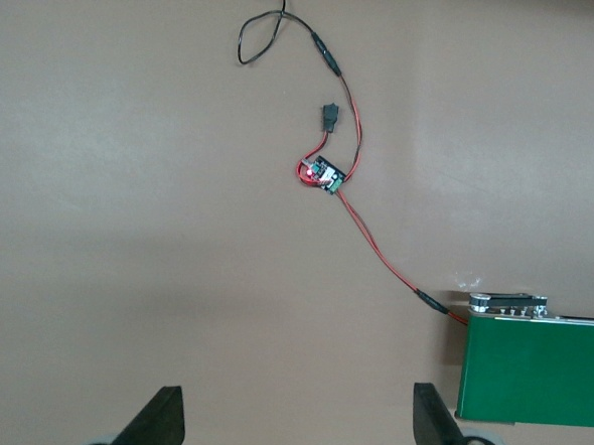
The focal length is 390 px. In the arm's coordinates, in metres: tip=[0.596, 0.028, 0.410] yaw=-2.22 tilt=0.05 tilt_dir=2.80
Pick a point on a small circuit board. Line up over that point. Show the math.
Small circuit board: at (320, 171)
Where the gripper would land: (314, 251)
Gap right in the image ~ 0.012 m
Gap up in the image ~ 0.115 m
Image right, in the arm's axes = (cos(yaw), sin(yaw)) = (cos(-2.22), sin(-2.22)) = (-0.605, -0.797)
Image up, in the arm's axes = (-sin(yaw), cos(yaw)) = (0.797, -0.605)
Move = gap right * image right + gap up * image up = 0.012 * (-0.605, -0.797) + 0.115 * (0.797, -0.605) = (0.084, -0.079) m
New position = tip + move = (0.596, 0.028) + (0.084, -0.079) = (0.680, -0.051) m
Length of the move = sqrt(0.084**2 + (-0.079)**2) = 0.115 m
Lined up to begin with (within 0.02 m)? 0.115 >= 0.02, so no
